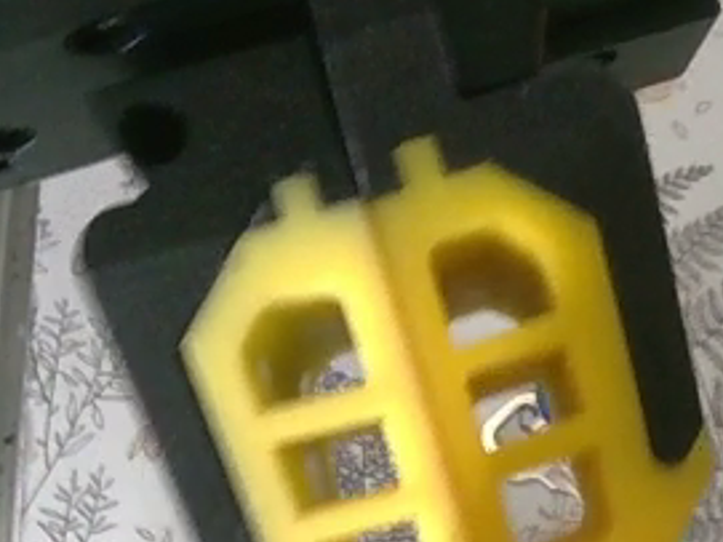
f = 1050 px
[request] If I'm looking through this camera, how far away is point [180, 284]?
[reply] 9.8 centimetres
[request] Need the farther of point [710, 508] and point [484, 345] from the camera.
[reply] Point [710, 508]
[request] which is deeper point [105, 407] or point [377, 364]
[reply] Point [105, 407]
[request] camera to point [550, 279] distance pls
[reply] 9.7 centimetres
[request] How far from the camera would you say point [65, 124] is?
[reply] 11.3 centimetres
